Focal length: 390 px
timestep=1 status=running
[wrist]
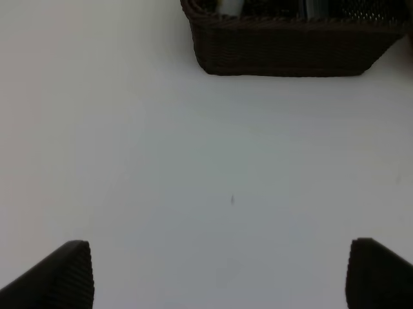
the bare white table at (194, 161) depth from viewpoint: 43.8 centimeters.
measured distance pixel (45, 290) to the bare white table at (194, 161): 34.8 centimeters.
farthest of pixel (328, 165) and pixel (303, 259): Pixel (328, 165).
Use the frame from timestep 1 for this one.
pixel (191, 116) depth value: 48.1 centimeters.
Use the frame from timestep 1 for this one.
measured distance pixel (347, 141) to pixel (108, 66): 32.1 centimeters.
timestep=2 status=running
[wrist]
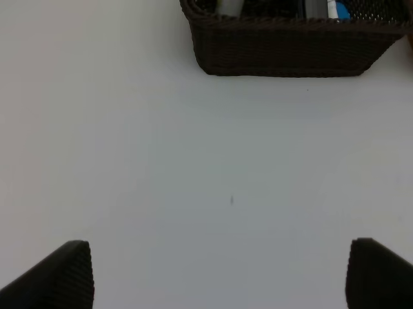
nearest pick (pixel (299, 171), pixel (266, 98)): Pixel (299, 171).
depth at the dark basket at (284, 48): 47.8 centimeters.
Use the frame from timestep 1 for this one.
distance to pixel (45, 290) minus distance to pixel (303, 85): -45.1 centimeters.
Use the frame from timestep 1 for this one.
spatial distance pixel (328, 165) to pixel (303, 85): 13.6 centimeters.
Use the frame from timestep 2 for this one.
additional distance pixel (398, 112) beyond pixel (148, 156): 9.9 centimeters.
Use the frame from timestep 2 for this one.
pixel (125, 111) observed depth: 47.3 centimeters.
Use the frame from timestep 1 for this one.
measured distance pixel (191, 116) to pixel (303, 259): 21.2 centimeters.
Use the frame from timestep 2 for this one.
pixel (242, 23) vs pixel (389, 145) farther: Pixel (389, 145).
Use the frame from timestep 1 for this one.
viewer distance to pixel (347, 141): 48.9 centimeters.
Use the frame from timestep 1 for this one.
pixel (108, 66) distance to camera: 51.8 centimeters.
